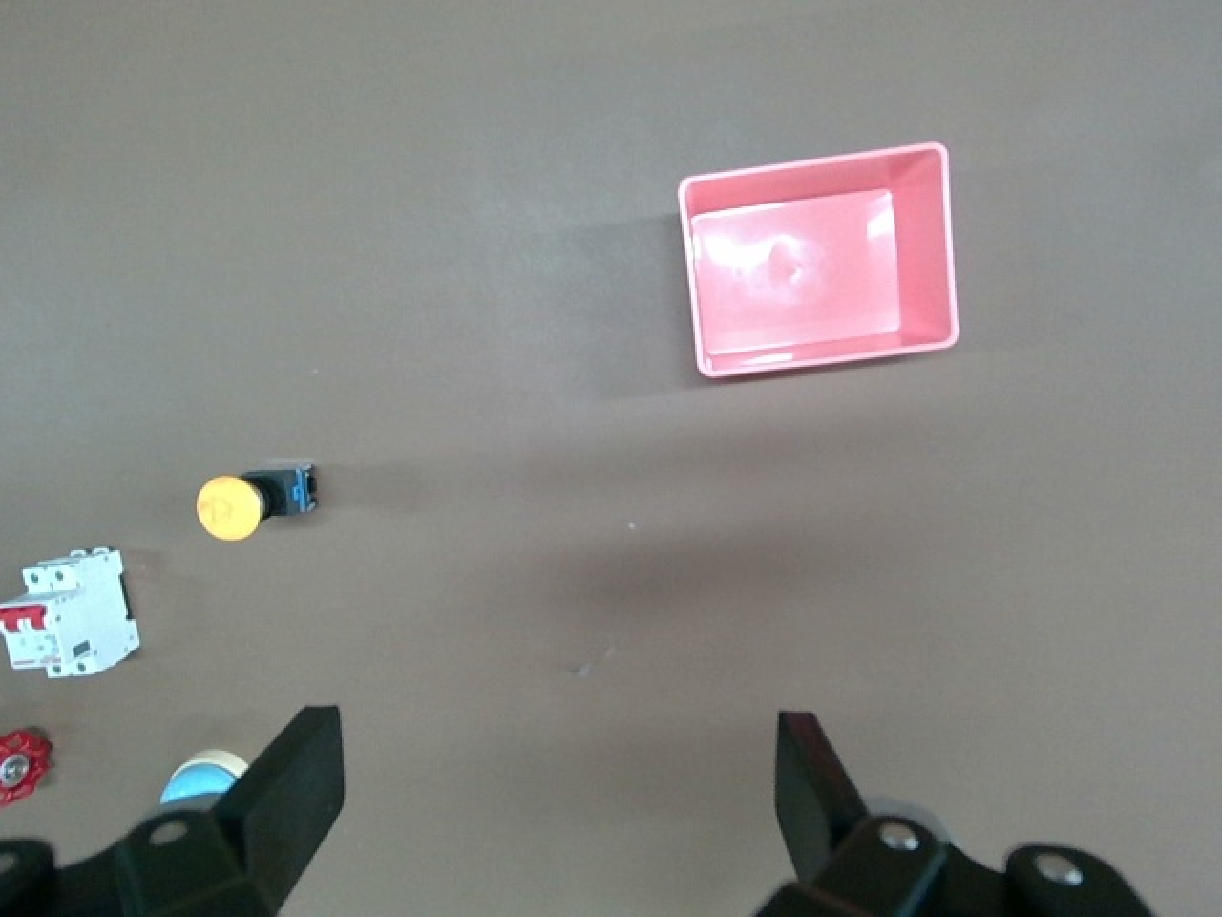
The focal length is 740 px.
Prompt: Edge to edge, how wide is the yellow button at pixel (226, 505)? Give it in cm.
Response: 3.7 cm.

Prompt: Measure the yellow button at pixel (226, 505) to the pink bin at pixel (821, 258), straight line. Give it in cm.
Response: 39.4 cm.

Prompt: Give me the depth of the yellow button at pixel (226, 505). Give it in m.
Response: 0.430 m.

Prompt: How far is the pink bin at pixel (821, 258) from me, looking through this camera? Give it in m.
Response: 0.471 m.

